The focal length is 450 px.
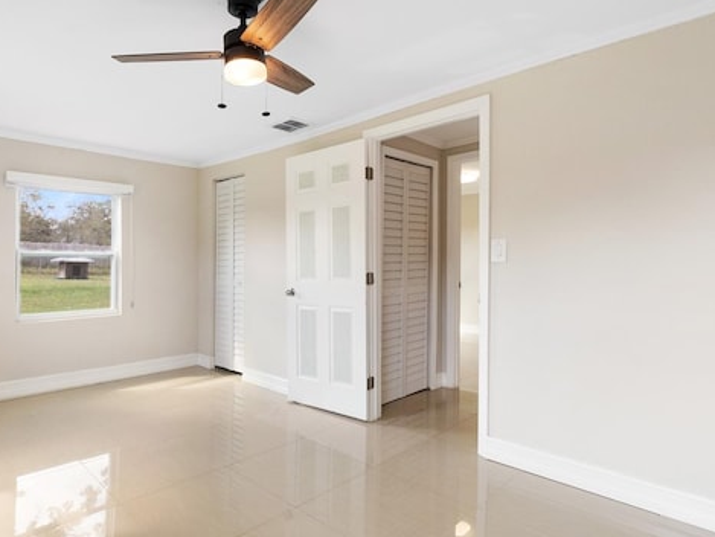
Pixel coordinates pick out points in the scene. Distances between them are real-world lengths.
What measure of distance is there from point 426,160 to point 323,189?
115 cm

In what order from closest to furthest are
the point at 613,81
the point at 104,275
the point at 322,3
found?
the point at 322,3 < the point at 613,81 < the point at 104,275

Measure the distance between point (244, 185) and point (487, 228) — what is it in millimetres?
2737

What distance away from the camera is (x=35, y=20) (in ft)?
6.77

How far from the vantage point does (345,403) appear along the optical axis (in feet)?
11.8

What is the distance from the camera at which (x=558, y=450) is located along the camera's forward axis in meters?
2.67

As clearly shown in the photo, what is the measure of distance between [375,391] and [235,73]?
8.28 feet

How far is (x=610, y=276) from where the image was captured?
99.4 inches

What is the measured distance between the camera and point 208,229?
16.6 feet

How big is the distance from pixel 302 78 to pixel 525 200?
1.48 m

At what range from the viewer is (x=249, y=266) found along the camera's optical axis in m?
4.58

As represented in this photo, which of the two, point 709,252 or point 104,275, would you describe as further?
point 104,275

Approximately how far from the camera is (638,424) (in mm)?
2442

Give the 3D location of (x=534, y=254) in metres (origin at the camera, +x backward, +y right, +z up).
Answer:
(-2.77, 1.01, 0.08)

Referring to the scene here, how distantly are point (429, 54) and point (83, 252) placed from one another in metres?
3.69

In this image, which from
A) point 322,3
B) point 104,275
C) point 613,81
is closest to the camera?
point 322,3

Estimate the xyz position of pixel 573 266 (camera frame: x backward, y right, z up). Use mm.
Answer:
(-2639, 1176, 11)

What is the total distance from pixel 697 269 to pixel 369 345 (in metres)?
2.03

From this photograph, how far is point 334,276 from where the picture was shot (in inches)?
144

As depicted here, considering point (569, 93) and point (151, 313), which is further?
point (151, 313)

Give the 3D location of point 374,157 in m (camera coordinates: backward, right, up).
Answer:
(-3.56, 0.11, 0.86)

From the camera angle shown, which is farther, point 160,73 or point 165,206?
point 165,206

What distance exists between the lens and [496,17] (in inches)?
91.1
